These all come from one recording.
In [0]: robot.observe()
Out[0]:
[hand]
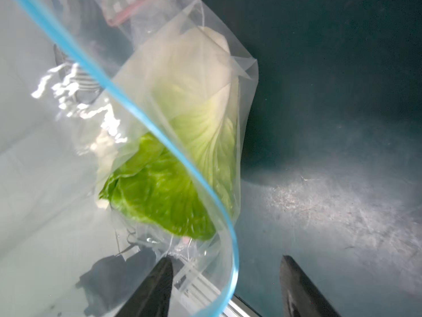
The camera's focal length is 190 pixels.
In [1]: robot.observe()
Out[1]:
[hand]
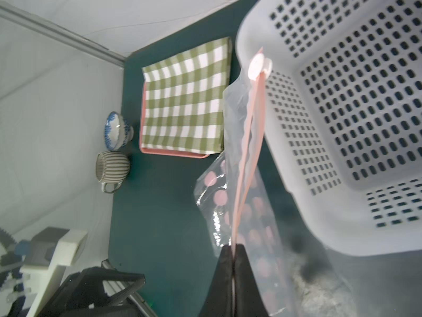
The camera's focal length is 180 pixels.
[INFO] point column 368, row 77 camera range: 204 mm
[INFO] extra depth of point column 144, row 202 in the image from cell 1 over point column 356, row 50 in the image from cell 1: 351 mm
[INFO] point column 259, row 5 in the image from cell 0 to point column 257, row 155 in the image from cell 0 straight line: 139 mm
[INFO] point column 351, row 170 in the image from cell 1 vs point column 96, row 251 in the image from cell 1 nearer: point column 351, row 170 in the image from cell 1
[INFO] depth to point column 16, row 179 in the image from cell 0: 517 mm
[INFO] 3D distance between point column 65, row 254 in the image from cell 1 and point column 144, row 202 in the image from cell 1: 360 mm
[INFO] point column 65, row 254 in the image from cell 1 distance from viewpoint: 213 mm
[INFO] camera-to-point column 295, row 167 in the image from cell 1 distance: 171 mm
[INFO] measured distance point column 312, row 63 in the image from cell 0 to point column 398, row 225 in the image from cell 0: 139 mm
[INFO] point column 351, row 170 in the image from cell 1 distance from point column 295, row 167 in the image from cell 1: 106 mm
